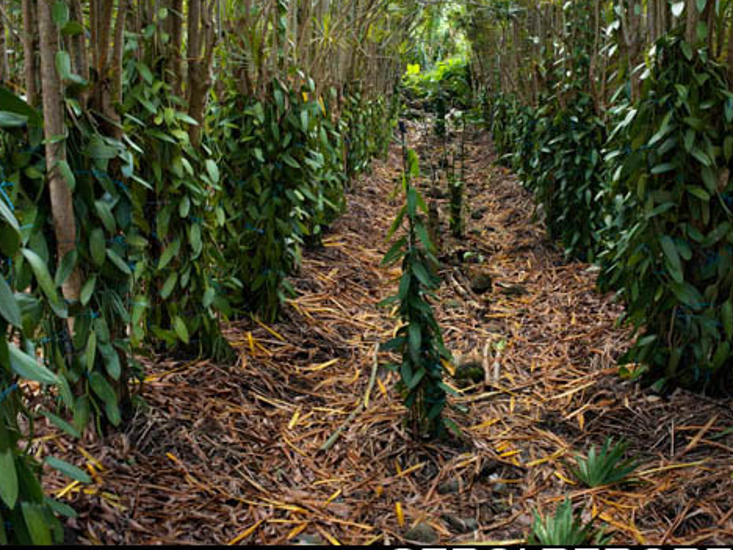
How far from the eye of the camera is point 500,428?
92.5 inches

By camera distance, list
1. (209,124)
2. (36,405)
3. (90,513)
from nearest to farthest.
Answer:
(90,513) → (36,405) → (209,124)

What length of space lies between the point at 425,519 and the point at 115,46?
4.86ft

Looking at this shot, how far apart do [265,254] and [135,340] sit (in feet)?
3.39

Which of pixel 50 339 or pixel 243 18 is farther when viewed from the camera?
pixel 243 18

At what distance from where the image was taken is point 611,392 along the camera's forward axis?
2455mm

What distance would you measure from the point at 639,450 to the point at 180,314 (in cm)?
156

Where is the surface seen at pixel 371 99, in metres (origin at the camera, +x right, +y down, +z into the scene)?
(0.06, -1.93, 7.65)

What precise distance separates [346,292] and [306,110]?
102 centimetres

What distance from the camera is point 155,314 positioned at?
2.38 meters

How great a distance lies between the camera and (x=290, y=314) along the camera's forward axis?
123 inches

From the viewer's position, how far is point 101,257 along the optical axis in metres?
1.72

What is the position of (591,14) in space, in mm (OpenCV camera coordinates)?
(1303, -1507, 3990)

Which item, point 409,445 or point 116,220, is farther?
point 409,445

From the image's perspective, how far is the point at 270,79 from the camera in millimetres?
3009

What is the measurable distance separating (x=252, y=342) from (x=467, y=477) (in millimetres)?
1107

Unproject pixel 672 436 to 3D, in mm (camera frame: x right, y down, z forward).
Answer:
(939, 495, 2120)

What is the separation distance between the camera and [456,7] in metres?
9.50

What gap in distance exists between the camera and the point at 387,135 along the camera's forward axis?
29.1 ft

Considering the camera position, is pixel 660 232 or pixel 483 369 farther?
pixel 483 369

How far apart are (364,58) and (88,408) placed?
4.97 meters

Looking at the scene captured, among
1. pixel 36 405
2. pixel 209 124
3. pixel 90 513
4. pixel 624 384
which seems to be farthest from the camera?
pixel 209 124

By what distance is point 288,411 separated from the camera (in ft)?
8.00
